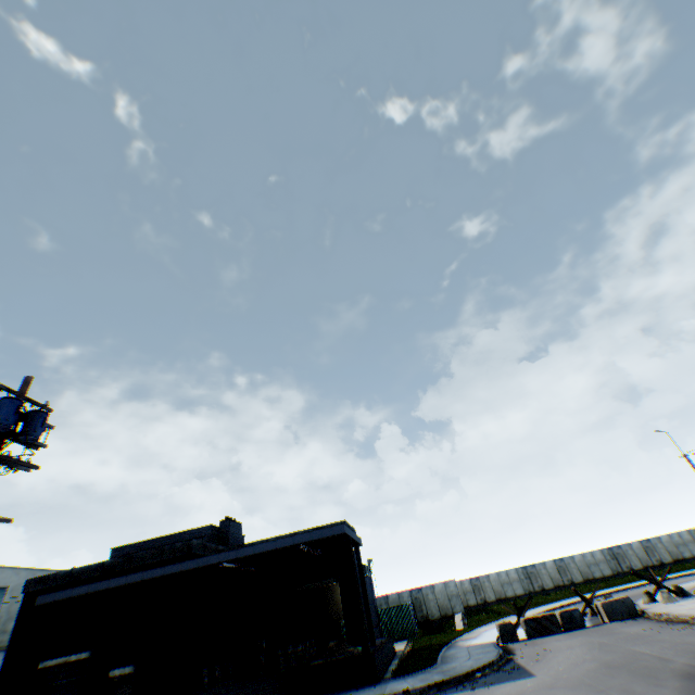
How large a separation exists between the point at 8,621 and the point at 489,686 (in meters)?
35.0

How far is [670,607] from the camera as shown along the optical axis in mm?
16719

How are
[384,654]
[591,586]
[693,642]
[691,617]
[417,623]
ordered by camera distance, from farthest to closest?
[591,586], [417,623], [384,654], [691,617], [693,642]

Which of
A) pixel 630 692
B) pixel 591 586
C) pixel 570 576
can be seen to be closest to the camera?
pixel 630 692

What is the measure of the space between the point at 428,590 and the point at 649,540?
31.4m

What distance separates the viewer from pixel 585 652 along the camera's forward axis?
42.7 ft

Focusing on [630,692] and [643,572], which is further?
[643,572]

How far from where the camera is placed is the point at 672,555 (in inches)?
1694

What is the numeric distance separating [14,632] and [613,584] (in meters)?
50.1

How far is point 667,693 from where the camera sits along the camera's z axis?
7.89 metres

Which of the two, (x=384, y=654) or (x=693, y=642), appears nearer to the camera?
(x=693, y=642)

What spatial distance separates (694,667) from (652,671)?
0.98m

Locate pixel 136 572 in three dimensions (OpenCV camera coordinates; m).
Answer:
(-10.58, 11.29, 17.41)

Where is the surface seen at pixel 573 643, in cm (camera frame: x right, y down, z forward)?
(968, 1265, 1486)

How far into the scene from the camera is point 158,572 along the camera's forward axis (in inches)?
677

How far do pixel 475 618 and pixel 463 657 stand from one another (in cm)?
2015

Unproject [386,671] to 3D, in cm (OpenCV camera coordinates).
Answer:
(184, 1548, 1659)

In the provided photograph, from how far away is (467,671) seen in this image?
518 inches

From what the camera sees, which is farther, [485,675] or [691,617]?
[691,617]

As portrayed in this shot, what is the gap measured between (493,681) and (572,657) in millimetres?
3313

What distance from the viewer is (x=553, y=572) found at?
145 feet

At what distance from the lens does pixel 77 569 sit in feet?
63.5

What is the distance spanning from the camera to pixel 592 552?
147 feet
